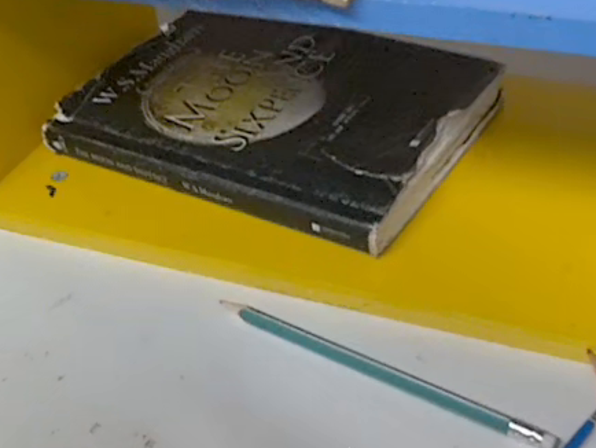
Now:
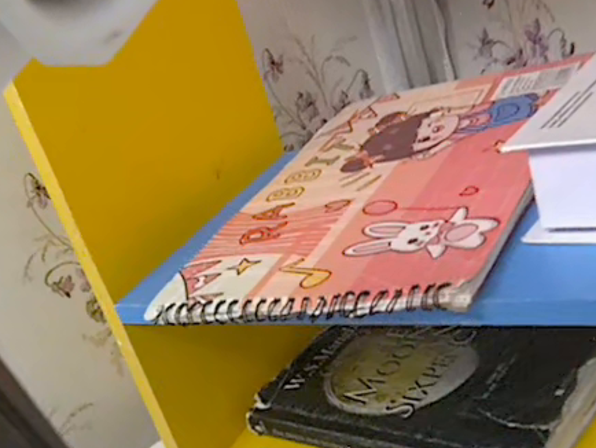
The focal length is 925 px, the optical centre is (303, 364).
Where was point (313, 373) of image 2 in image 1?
[129, 88]
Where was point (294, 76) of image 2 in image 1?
out of view
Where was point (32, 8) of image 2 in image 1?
moved
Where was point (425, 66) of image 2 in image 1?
out of view
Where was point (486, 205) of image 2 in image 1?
out of view
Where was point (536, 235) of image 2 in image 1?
out of view
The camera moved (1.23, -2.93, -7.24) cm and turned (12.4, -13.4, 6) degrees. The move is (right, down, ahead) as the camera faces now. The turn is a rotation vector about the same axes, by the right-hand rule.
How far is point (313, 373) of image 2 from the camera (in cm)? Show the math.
In image 1: (129, 88)
Lens distortion: small, but non-square pixels can throw off triangulation
Estimated depth ~ 64.0 cm
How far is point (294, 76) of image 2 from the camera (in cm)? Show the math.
In image 1: out of view, so can't triangulate
Estimated depth ~ 77.0 cm
